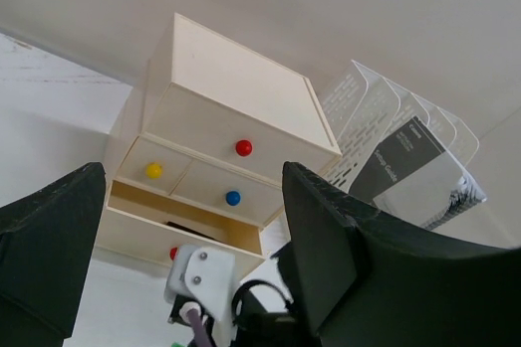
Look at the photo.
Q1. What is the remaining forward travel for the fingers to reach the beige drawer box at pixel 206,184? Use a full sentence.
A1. In the gripper's forward direction, the gap from the tips to the beige drawer box at pixel 206,184 measures 17.0cm.

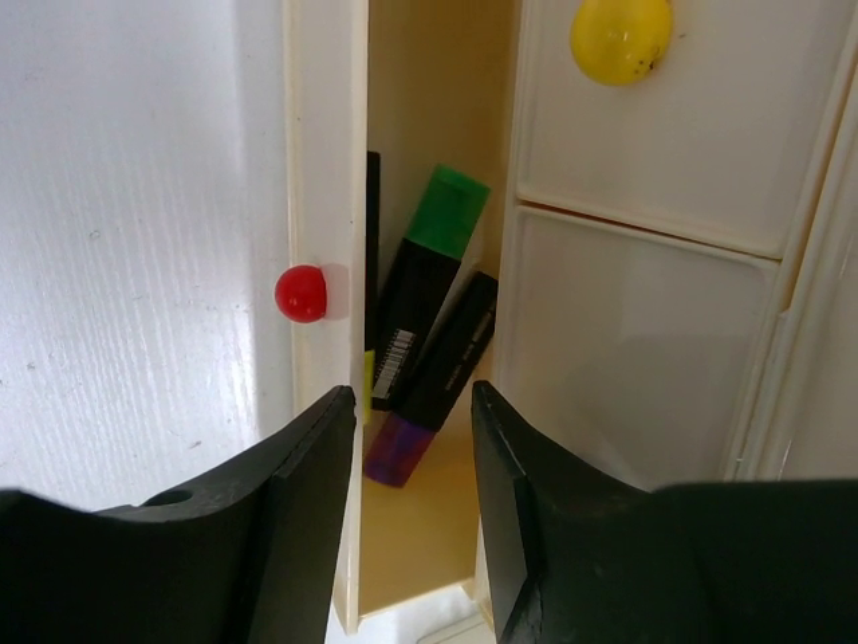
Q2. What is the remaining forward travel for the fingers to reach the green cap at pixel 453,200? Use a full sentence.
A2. In the gripper's forward direction, the gap from the tips to the green cap at pixel 453,200 measures 9.0cm.

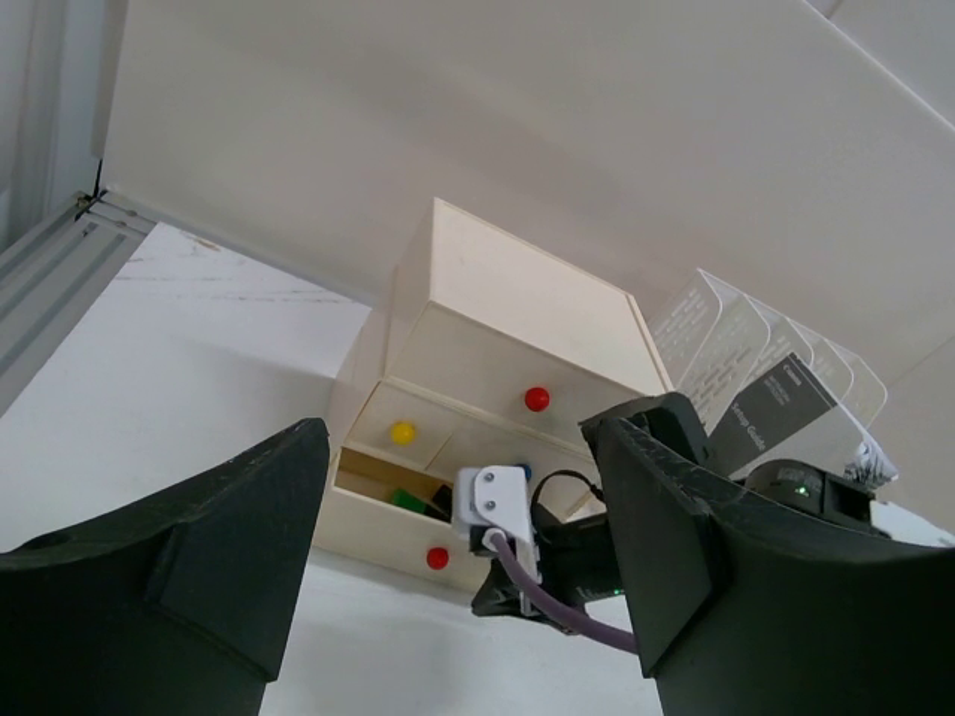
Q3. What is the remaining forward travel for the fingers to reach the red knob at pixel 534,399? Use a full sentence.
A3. In the gripper's forward direction, the gap from the tips to the red knob at pixel 534,399 measures 17.8cm.

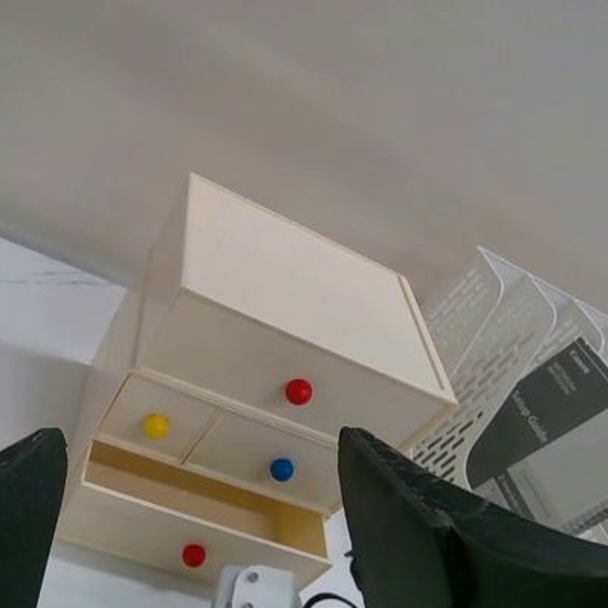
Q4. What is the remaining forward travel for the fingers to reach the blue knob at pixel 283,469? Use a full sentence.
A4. In the gripper's forward direction, the gap from the tips to the blue knob at pixel 283,469 measures 16.2cm.

